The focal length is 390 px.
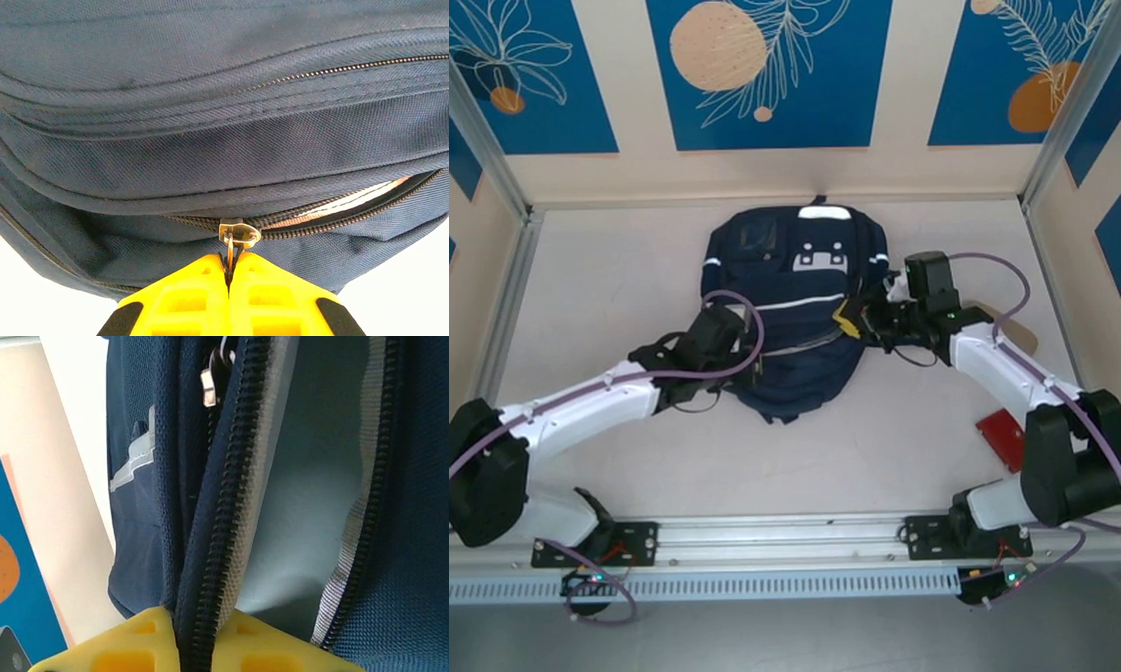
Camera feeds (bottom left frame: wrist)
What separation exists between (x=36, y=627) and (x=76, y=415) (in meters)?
0.404

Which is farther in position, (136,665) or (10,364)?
(10,364)

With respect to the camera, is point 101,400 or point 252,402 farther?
point 101,400

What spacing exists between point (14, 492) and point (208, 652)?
750 mm

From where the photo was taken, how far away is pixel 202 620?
0.073 m

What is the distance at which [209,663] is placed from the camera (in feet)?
0.246

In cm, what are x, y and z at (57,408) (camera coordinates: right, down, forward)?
(-34.5, -19.7, 76.3)

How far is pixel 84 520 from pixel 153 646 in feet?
2.456

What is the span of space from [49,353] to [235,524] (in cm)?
74.0

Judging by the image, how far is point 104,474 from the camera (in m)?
0.620

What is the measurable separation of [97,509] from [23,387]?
11.27 inches

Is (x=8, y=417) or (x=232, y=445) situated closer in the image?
(x=232, y=445)

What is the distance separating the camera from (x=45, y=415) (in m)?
0.750

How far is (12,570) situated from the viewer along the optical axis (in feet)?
2.272

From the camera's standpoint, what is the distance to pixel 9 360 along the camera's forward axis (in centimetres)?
72.5

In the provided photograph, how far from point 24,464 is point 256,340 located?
2.525 ft

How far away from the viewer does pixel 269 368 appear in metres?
0.065

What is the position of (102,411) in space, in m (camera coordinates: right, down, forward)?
(-0.175, -0.133, 0.534)

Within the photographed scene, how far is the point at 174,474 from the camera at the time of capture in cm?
8.4

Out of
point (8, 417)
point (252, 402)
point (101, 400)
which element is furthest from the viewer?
point (8, 417)

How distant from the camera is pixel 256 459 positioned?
6.9 centimetres

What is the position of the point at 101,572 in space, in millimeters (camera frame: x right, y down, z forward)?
(-253, 141, 777)

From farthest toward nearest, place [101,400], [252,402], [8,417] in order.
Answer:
[8,417]
[101,400]
[252,402]
